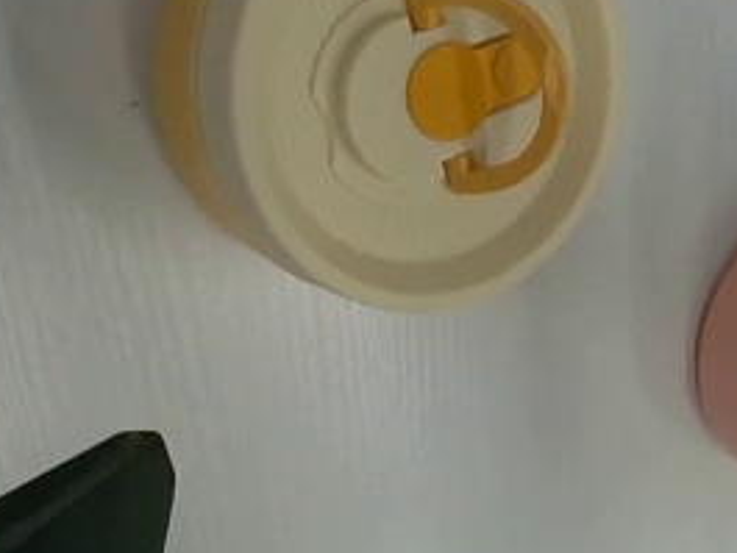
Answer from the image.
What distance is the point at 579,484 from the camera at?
Maybe 41.4 centimetres.
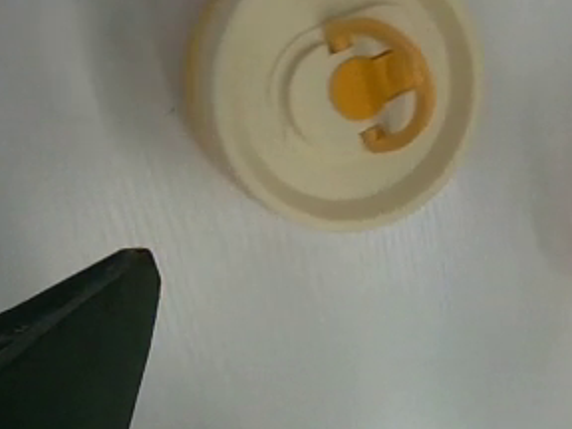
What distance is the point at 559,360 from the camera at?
Maybe 44.6 centimetres.
